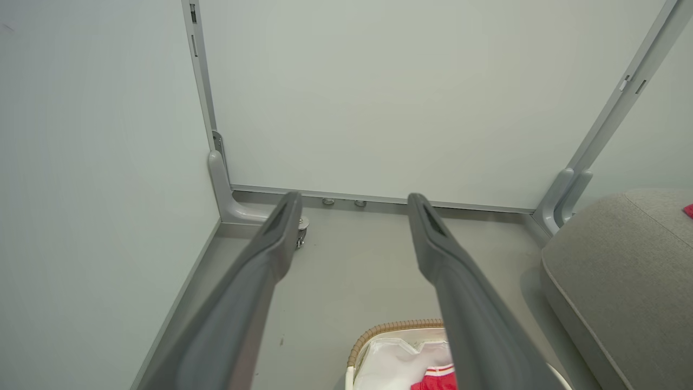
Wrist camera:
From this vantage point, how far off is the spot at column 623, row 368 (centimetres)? 39.6cm
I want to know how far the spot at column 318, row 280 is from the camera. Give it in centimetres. 61.5cm
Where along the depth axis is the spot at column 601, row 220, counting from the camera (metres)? 0.477m
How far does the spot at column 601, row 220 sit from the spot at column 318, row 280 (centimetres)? 58.5cm
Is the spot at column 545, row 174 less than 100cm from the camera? yes
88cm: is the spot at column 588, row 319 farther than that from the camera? no
